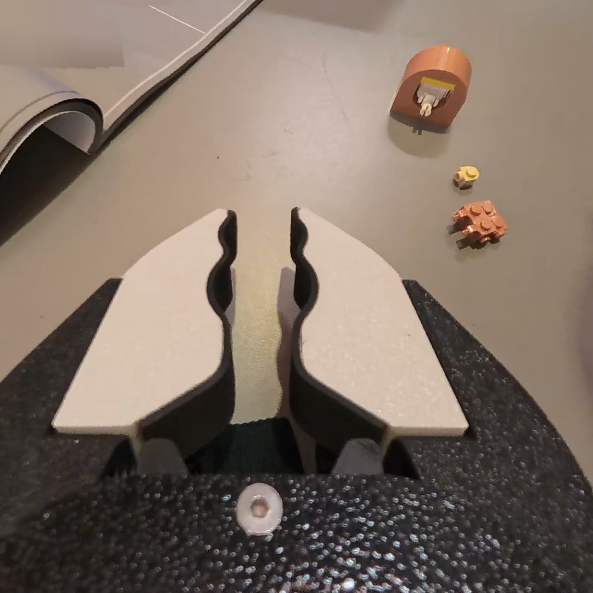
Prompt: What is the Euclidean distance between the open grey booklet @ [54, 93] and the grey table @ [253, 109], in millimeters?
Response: Somewhere around 95 mm.

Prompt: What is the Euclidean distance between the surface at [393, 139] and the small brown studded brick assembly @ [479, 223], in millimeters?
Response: Somewhere around 62 mm.

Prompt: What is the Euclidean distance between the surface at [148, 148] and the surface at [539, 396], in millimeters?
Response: Somewhere around 204 mm.

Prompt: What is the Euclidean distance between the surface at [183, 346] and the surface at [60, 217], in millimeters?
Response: Somewhere around 134 mm.

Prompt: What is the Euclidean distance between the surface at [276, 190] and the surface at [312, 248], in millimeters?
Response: Somewhere around 88 mm.

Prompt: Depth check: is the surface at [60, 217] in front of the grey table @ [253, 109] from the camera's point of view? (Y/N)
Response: Y

